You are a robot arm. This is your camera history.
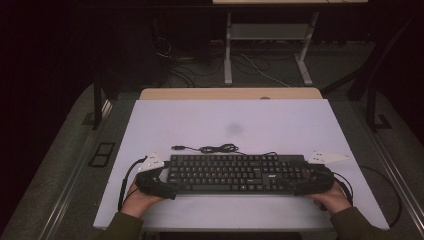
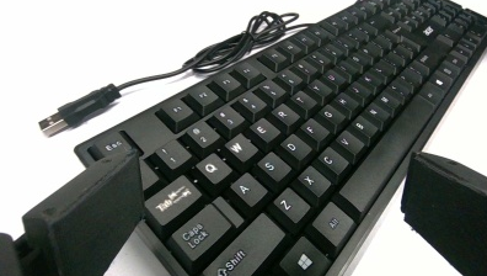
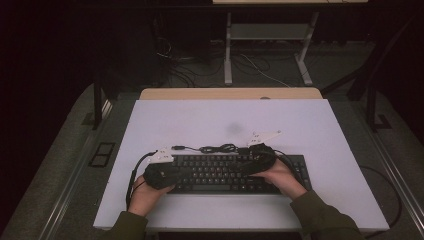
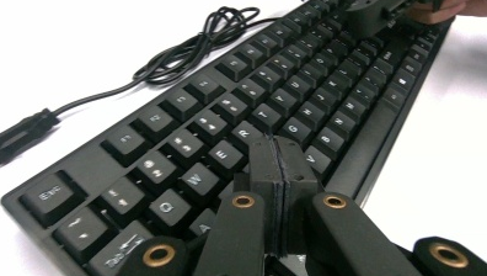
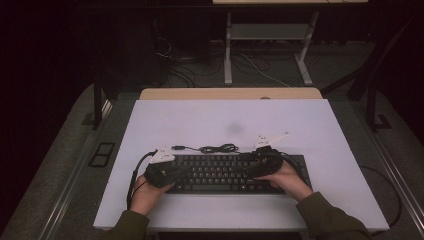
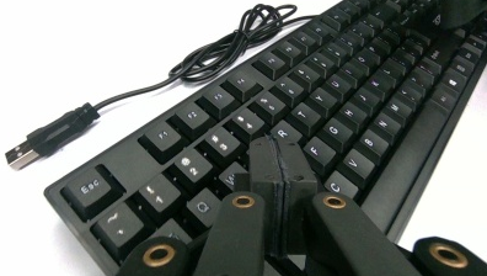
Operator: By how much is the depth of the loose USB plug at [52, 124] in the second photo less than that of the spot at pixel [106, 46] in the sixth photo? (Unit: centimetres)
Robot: 4.3
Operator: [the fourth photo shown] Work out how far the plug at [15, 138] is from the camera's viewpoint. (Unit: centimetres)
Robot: 13.4
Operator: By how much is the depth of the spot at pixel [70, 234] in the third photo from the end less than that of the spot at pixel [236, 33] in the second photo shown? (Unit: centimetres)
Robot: 14.3
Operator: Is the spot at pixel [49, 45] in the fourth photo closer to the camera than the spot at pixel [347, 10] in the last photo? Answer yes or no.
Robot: yes
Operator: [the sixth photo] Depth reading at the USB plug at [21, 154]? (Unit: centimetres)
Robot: 13.1
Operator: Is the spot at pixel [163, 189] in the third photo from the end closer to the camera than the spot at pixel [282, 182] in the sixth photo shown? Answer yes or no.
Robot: no
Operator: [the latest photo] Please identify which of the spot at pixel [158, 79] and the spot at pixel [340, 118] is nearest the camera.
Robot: spot at pixel [340, 118]
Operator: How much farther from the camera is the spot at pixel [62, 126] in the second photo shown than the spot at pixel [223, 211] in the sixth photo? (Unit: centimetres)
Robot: 9.0
